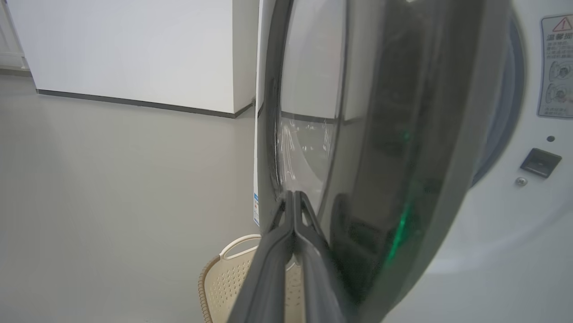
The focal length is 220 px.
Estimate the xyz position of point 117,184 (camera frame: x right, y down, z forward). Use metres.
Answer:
(-0.609, 0.089, 0.780)

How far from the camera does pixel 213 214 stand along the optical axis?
2.290ft

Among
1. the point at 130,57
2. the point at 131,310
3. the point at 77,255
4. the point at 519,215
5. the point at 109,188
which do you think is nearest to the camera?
the point at 519,215

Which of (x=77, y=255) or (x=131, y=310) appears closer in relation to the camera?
(x=131, y=310)

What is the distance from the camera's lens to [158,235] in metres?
0.605

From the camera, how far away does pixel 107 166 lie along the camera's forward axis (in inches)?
34.20

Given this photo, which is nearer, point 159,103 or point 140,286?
point 140,286

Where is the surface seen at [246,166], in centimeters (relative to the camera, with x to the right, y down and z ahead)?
(-17.2, 2.9, 96.9)

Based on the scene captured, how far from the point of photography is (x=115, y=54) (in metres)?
1.455

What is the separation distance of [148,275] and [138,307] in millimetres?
76

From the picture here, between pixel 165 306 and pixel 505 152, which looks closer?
pixel 505 152

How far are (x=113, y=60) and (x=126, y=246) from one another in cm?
150.4

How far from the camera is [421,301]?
0.250 metres

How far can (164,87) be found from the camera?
1.538 m

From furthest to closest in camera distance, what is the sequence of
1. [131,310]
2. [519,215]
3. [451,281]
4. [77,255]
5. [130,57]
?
[130,57]
[77,255]
[131,310]
[451,281]
[519,215]

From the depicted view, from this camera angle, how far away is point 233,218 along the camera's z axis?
0.693 m

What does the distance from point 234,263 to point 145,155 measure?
30.21 inches

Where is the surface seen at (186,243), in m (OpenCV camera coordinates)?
(-0.270, 0.228, 0.592)

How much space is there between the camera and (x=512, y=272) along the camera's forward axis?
173 millimetres

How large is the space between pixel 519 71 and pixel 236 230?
651 mm

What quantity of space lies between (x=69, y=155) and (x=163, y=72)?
82.9 centimetres

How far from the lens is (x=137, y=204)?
70.1 centimetres

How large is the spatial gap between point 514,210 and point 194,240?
64.5 centimetres
